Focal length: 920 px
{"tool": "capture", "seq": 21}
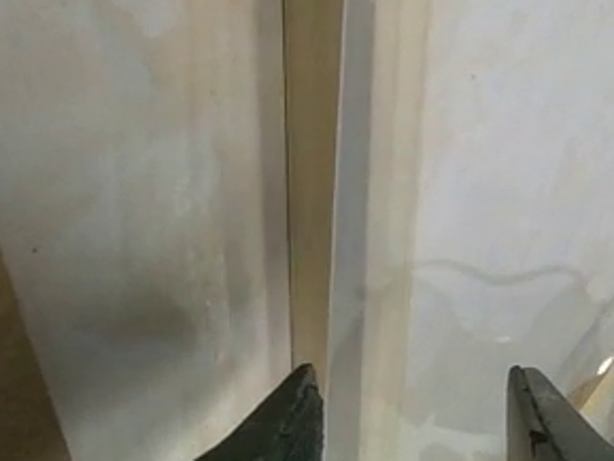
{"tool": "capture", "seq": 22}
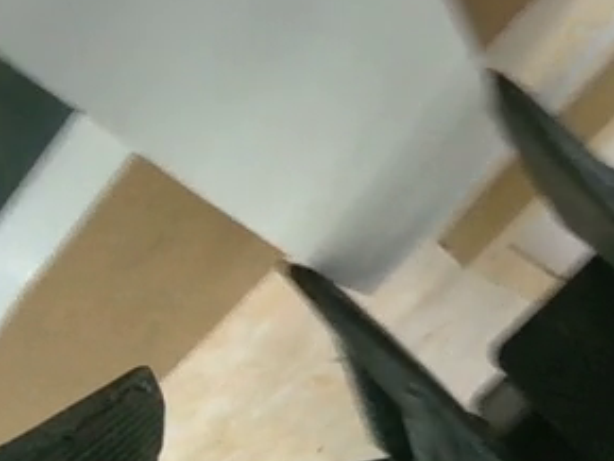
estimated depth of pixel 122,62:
4.5 inches
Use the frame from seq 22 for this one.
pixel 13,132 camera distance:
6.5 inches
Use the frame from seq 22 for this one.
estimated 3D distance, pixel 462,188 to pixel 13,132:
4.4 inches
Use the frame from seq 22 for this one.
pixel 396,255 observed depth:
9.0 inches
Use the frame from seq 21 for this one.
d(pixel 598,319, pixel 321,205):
9.8 inches
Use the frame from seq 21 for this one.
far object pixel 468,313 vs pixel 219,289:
pixel 468,313
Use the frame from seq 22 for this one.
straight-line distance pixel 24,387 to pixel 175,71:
5.1 inches
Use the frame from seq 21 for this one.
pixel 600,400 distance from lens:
16.6 inches
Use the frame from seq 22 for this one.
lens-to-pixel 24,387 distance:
8.9 inches
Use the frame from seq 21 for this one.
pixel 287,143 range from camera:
5.7 inches
